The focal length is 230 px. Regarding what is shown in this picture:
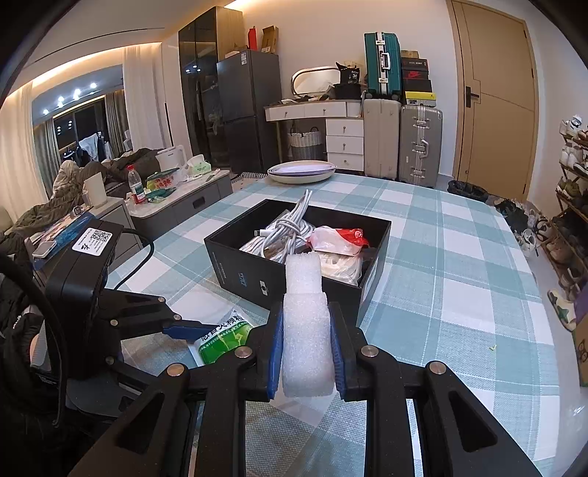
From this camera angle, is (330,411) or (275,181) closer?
(330,411)

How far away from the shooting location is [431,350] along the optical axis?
18.2cm

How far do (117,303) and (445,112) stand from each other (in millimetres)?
2471

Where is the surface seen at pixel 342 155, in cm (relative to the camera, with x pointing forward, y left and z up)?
(187.3, -33.8, 88.9)

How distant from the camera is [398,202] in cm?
46.3

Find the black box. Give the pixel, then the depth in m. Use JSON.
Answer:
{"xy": [257, 271], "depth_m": 0.214}

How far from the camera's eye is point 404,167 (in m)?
1.64

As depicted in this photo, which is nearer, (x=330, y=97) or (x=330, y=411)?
(x=330, y=411)

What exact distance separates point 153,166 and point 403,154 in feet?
6.86

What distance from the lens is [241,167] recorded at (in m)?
2.42

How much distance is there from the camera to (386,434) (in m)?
0.04

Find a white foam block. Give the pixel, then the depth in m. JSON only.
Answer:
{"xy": [304, 330], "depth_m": 0.101}

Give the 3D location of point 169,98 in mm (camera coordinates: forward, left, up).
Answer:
(2248, 1976, 2270)

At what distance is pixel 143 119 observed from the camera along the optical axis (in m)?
2.33

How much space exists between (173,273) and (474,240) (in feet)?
1.70

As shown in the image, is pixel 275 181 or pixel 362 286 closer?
pixel 362 286

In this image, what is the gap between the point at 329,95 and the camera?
5.354 feet

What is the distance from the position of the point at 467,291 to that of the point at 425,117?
5.530 ft

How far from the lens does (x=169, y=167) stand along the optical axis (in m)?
1.16
